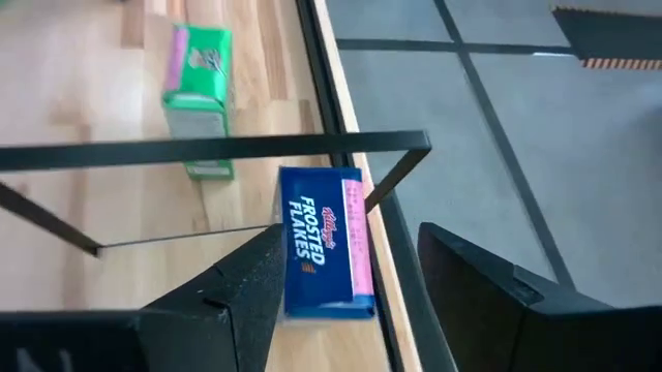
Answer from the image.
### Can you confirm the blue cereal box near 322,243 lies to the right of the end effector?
No.

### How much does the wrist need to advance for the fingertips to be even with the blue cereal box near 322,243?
35 mm.

